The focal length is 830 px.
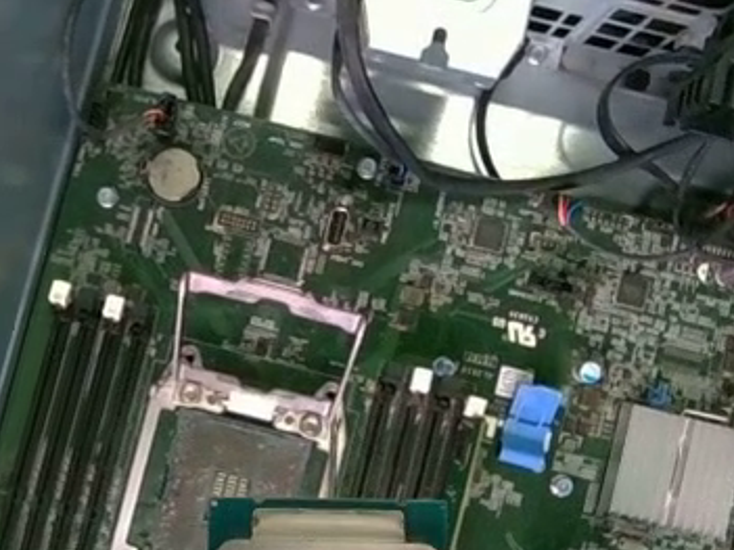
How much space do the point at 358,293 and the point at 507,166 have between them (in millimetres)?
81

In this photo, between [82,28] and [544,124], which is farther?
[544,124]

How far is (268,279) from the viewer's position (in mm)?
316

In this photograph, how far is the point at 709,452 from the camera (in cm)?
31.8

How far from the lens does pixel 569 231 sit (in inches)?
12.89

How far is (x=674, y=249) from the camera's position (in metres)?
0.332

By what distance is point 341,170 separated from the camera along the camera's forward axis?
322 mm

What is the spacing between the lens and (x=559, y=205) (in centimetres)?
31.3

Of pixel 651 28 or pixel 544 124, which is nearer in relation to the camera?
pixel 651 28

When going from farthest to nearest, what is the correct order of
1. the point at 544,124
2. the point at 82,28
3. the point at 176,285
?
the point at 544,124 > the point at 176,285 > the point at 82,28

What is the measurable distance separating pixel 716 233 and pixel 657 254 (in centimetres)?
2.2

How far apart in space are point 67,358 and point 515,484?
0.575 feet

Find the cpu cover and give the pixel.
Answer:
(268,314)

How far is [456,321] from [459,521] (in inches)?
2.95

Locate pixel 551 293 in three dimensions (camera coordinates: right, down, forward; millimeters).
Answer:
(69, 7, 326)

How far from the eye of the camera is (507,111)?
34.3 cm

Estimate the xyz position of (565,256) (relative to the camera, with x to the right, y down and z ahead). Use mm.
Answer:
(75, -7, 328)

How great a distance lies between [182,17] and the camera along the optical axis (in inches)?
12.91
